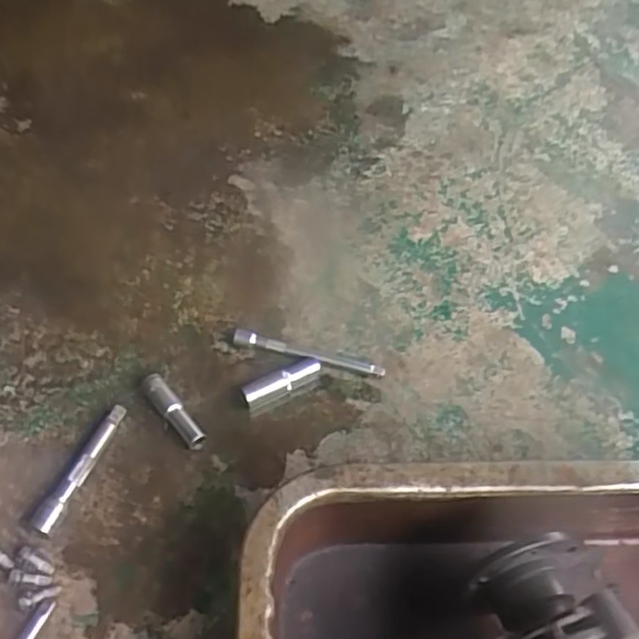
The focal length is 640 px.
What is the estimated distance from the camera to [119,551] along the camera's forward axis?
50.7 cm

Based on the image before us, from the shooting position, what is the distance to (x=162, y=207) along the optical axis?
0.752 m

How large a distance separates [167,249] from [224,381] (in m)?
0.186

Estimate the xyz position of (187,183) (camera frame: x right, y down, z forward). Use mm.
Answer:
(-167, -170, 819)

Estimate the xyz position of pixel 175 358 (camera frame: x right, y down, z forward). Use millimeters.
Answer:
(-141, 38, 628)

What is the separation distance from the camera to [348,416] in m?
0.602

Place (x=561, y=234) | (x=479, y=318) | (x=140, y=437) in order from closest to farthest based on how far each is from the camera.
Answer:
1. (x=140, y=437)
2. (x=479, y=318)
3. (x=561, y=234)

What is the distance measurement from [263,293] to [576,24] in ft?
2.528

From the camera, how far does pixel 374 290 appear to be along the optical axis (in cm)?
70.4

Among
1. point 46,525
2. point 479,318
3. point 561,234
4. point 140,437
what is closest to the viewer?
point 46,525

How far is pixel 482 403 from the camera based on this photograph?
619 mm

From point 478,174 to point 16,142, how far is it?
1.881ft

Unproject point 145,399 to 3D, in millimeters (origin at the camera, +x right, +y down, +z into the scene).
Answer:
(-157, 72, 576)

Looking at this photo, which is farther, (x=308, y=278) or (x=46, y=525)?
(x=308, y=278)

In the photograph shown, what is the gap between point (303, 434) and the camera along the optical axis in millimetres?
587

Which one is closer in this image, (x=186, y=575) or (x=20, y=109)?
(x=186, y=575)

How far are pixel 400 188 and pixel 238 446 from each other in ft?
1.291

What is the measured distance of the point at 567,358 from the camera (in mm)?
662

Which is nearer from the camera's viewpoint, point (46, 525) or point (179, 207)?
point (46, 525)

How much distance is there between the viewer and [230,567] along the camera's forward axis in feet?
1.657

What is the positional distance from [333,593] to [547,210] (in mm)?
529

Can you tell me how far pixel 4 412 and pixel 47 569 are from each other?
0.161m

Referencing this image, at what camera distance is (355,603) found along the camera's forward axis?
1.612 ft
